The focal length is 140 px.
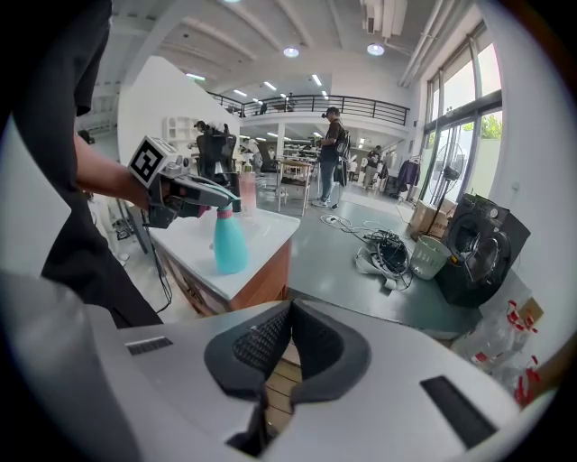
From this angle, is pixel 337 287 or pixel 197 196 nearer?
pixel 197 196

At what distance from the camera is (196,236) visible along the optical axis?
0.429 metres

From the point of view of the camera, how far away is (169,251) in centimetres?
35.4

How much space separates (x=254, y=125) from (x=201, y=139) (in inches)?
218.84

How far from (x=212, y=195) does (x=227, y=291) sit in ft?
0.667

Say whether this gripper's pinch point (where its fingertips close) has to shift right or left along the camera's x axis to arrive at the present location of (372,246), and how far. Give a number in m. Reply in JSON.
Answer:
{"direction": "right", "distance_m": 0.848}

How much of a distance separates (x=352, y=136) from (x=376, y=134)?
3.580 feet

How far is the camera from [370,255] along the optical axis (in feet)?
3.942

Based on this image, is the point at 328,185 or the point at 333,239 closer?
the point at 333,239

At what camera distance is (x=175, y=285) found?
1.044 metres

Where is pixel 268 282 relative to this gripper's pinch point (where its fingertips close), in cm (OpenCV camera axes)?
(-8.2, 14.8, 41.3)

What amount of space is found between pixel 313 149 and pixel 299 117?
1500 millimetres

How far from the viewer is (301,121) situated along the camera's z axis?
4895 millimetres

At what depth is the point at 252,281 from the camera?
396 mm

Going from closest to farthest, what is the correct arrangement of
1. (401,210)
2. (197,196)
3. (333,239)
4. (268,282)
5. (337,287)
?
(197,196)
(268,282)
(337,287)
(333,239)
(401,210)

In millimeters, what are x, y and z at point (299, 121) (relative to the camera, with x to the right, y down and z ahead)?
(387, -4731, 4911)

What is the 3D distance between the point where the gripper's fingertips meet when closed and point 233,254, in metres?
0.228

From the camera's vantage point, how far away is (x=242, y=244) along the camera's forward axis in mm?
307

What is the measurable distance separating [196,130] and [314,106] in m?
4.856

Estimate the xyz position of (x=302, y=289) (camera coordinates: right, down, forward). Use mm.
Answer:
(78, 381, 872)

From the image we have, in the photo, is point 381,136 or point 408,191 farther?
point 381,136

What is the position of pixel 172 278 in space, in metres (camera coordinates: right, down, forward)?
(-1.204, 0.472, 1.103)

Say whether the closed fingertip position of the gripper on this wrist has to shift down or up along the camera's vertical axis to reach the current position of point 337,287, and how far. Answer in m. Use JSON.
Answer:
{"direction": "down", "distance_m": 0.338}

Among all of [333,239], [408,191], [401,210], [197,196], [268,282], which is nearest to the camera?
[197,196]

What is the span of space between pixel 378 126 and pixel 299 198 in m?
5.049

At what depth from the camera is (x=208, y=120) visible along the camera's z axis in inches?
128.93

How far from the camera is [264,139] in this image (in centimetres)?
575.4
